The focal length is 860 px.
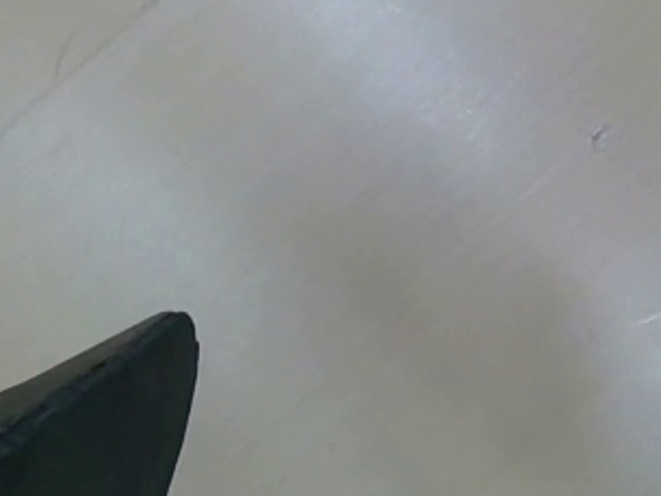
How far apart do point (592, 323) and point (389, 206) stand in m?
0.08

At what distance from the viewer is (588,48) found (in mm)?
273

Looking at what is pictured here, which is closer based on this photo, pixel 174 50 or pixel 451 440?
pixel 451 440

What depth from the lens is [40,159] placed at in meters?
0.31

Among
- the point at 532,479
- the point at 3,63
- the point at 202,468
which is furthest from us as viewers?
the point at 3,63

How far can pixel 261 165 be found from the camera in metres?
0.29

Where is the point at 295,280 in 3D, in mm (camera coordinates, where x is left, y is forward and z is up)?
(11, 290, -11)

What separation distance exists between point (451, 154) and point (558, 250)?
4.7 centimetres

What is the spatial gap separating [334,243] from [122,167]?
0.08m

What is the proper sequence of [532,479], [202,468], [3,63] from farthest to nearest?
[3,63]
[202,468]
[532,479]

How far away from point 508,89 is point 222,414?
5.65 inches

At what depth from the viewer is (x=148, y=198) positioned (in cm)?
30.3

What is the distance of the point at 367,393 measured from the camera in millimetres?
284

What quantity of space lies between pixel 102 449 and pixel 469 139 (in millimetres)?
190

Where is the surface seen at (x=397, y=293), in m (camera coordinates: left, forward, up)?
(-0.023, 0.283, -0.015)

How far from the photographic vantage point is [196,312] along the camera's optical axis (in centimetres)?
29.7

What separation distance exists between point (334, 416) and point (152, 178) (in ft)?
0.33

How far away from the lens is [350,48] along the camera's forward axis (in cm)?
29.0

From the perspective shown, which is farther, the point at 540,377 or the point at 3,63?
the point at 3,63

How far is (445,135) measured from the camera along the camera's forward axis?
28.2cm

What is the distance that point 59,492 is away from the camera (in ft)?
0.34

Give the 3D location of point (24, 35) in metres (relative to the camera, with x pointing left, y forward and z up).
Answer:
(0.106, 0.316, 0.075)

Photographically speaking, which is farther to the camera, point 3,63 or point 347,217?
point 3,63
